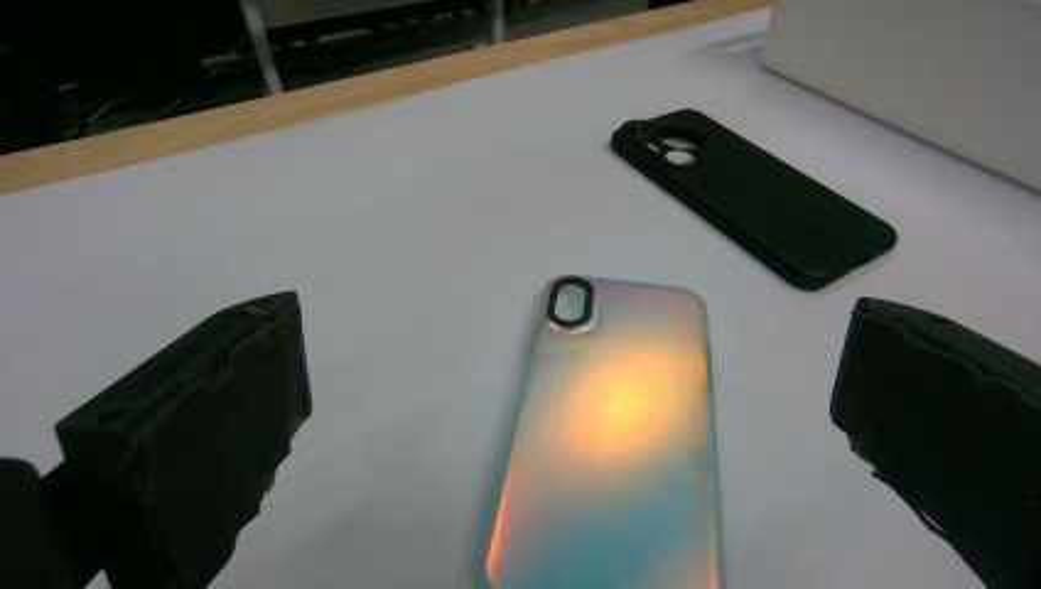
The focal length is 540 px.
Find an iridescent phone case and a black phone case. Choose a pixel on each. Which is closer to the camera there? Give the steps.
Iridescent phone case: pixel (610, 496), depth: about 18.0 cm
Black phone case: pixel (796, 227), depth: about 28.4 cm
Comparison: 18.0 < 28.4
Closer: iridescent phone case
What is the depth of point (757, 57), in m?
0.463
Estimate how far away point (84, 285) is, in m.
0.253
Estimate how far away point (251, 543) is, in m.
0.175
